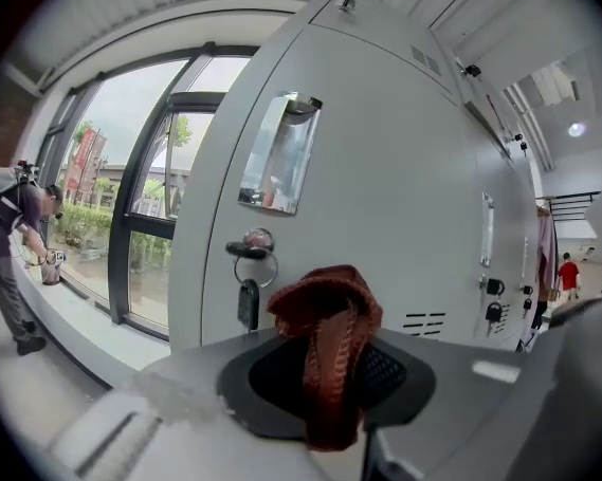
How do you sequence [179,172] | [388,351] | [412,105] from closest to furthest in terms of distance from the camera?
[388,351] < [412,105] < [179,172]

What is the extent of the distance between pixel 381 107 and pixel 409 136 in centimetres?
4.3

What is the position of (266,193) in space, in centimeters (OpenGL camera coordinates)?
(-2.5, 3.3, -10.9)

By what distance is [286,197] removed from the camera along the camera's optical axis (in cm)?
11.1

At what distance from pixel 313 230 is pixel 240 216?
0.052 m

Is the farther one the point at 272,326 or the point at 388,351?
the point at 272,326

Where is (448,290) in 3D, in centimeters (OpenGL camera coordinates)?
(16.2, -5.7, -13.1)

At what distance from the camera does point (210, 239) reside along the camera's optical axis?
0.106m

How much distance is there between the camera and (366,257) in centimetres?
11.9

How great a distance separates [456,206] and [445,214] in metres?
0.026

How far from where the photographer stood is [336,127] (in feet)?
0.382

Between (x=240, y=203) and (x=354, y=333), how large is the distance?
0.345 feet

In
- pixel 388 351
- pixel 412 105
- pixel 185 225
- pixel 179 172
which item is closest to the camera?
pixel 388 351

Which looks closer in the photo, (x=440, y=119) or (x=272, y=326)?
(x=272, y=326)

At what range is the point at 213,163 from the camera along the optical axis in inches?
4.14

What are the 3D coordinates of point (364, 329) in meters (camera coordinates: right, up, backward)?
(0.029, -0.042, -0.066)

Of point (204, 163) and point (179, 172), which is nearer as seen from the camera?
point (204, 163)

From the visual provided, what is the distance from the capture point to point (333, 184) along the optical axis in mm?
116

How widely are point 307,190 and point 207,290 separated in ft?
0.333

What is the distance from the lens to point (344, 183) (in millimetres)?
117

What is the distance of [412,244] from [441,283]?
0.214 feet

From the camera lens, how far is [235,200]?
4.23 inches

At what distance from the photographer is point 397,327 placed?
0.123 m
